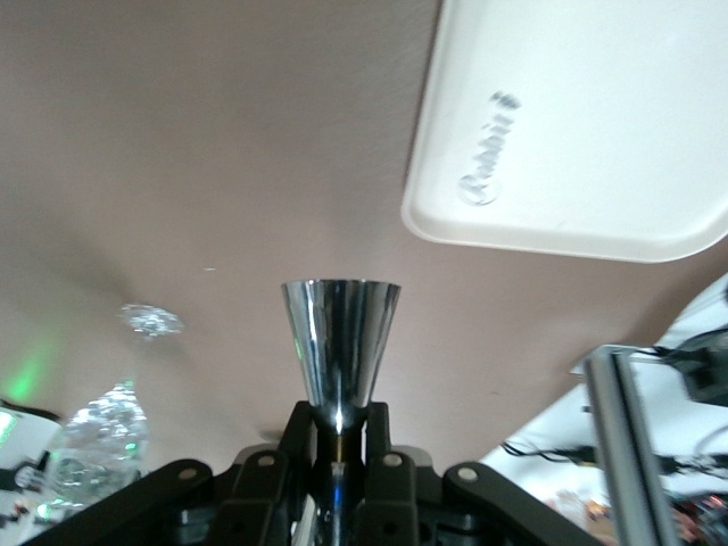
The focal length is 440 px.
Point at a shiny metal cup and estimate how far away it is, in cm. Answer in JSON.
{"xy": [339, 317], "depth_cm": 13.8}
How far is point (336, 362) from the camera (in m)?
0.14
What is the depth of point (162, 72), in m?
0.24
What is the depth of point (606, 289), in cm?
38.6
